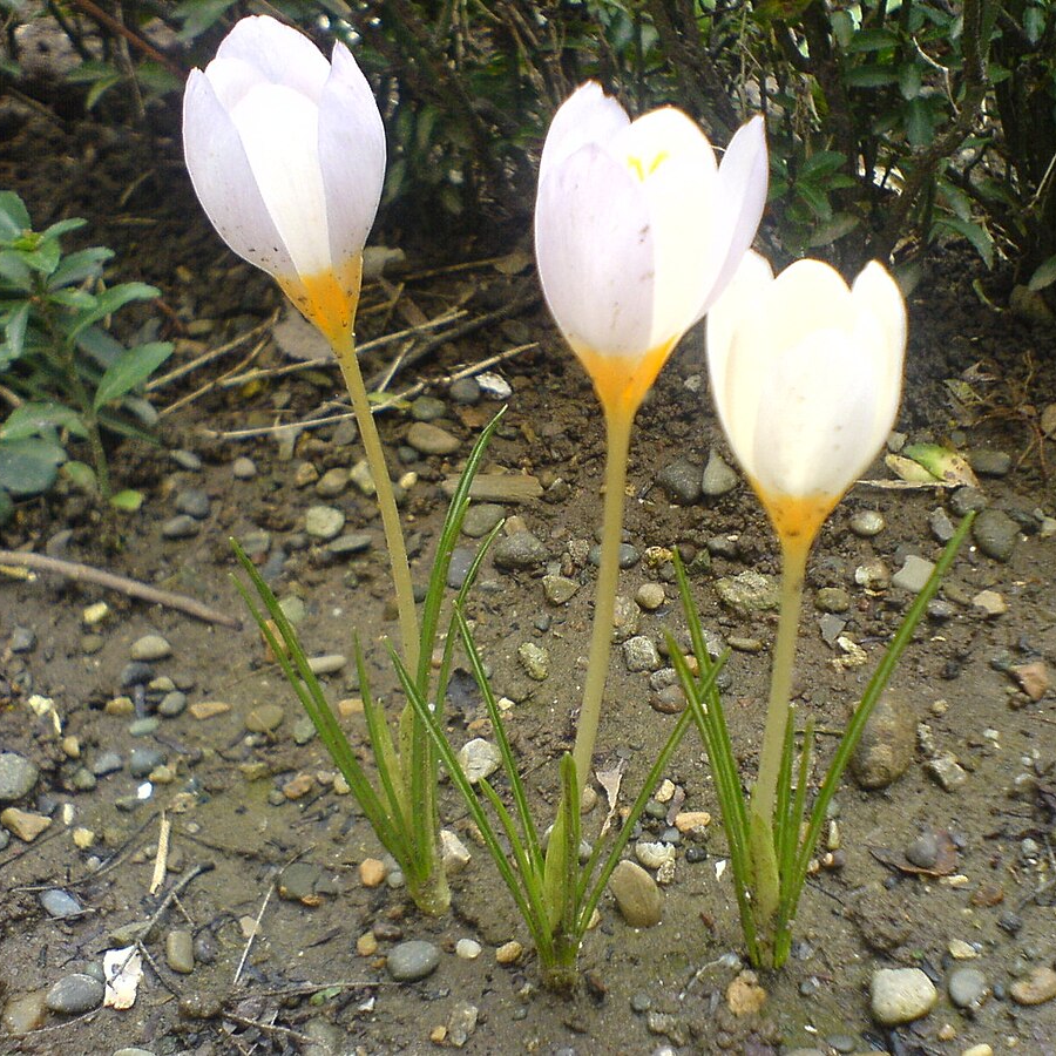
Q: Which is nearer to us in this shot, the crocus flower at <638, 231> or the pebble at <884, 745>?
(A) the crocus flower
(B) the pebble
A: (A) the crocus flower
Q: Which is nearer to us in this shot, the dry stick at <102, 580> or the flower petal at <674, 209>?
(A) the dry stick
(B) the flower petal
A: (B) the flower petal
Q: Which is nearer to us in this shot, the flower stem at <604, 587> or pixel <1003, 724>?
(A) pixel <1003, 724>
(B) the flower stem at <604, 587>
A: (B) the flower stem at <604, 587>
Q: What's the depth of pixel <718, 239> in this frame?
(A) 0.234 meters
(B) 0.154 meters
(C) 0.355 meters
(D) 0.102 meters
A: (A) 0.234 meters
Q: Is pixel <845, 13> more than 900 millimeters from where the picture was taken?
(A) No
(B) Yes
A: (A) No
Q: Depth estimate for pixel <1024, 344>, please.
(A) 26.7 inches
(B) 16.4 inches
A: (B) 16.4 inches
